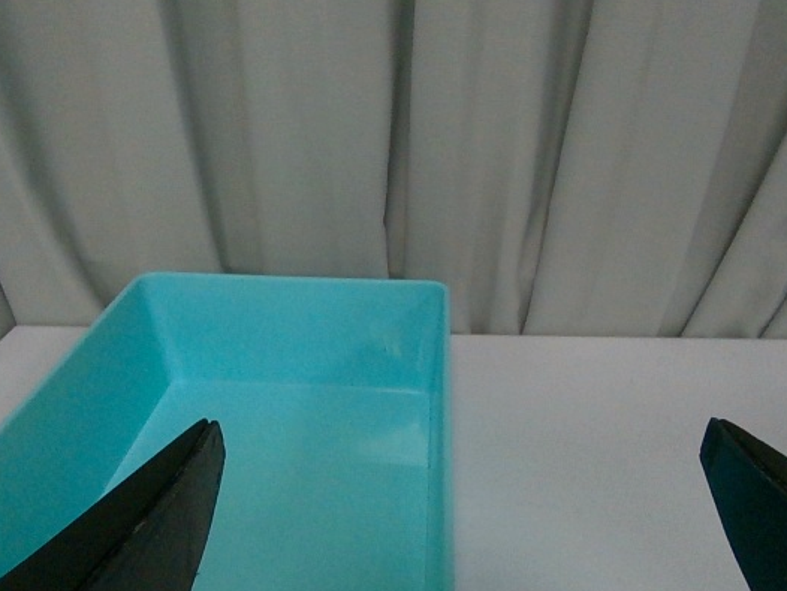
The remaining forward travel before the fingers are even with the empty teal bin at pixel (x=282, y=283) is 32 centimeters.
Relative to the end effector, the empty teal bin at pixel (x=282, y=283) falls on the left.
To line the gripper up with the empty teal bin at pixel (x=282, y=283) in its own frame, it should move 10 centimeters left and 15 centimeters down.
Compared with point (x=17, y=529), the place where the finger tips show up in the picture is higher.
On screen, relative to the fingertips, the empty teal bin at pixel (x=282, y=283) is higher.
